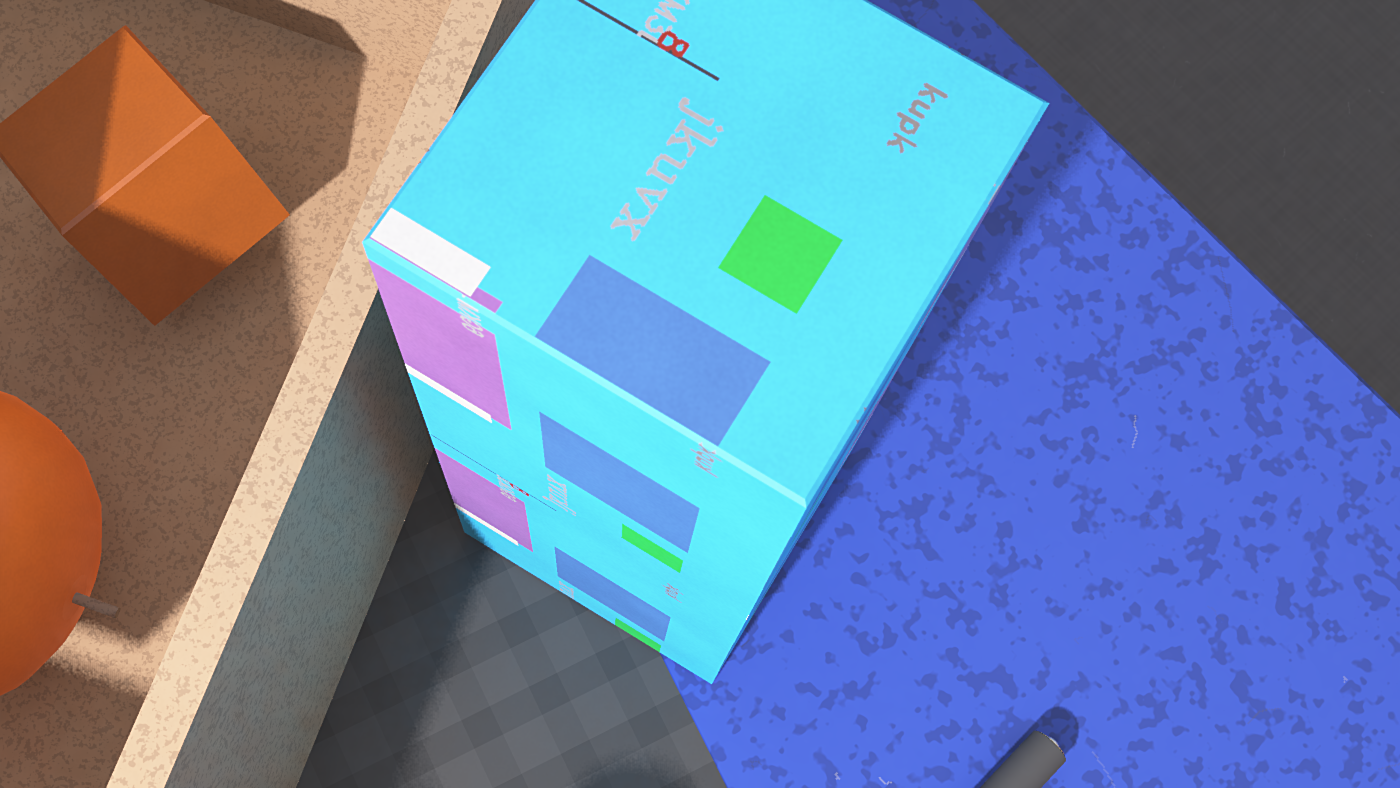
- the box located at (681,283) camera range: 0.245 m.
- additional distance pixel (49,431) beyond pixel (859,151): 0.136 m.
- far object pixel (1106,6) vs the block located at (137,176): Pixel (1106,6).
- range the block located at (137,176) to the box located at (681,283): 0.198 m.
- lens-to-pixel (393,448) distance: 0.394 m.
- farther from lens, pixel (11,570) or pixel (192,491): Pixel (192,491).
